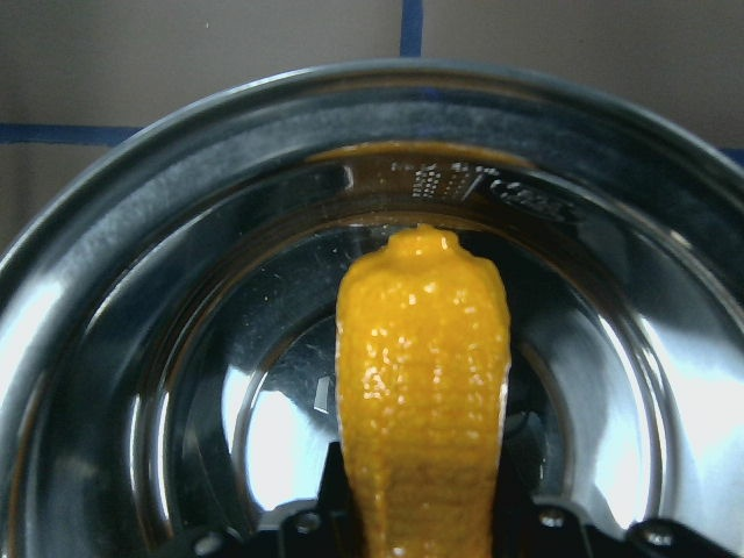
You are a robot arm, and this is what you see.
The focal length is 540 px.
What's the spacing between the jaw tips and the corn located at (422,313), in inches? Around 2.3 in, I'd say.
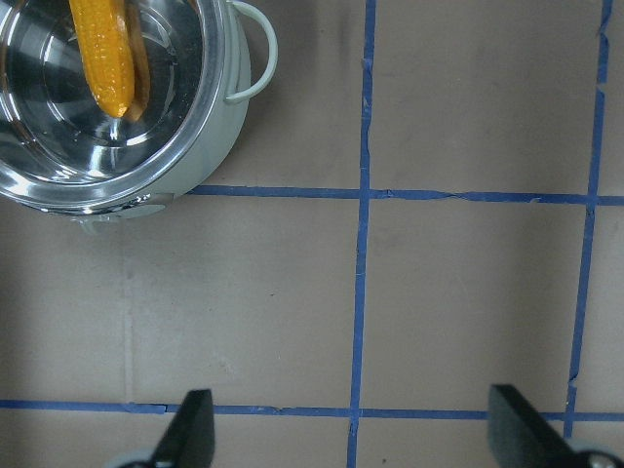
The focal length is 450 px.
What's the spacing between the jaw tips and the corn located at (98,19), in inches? Around 14.1 in, I'd say.
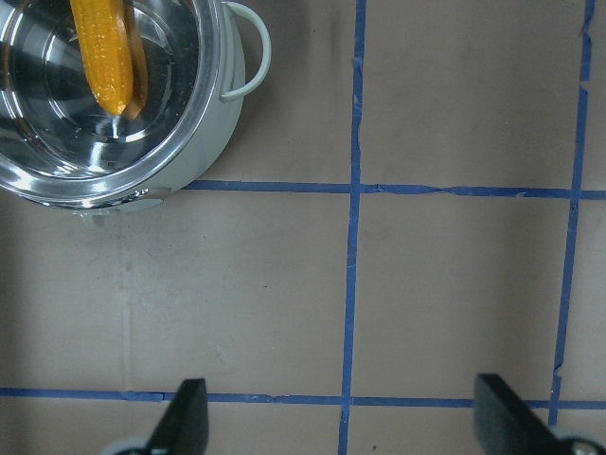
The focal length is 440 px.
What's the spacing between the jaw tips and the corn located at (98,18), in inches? Around 14.2 in, I'd say.
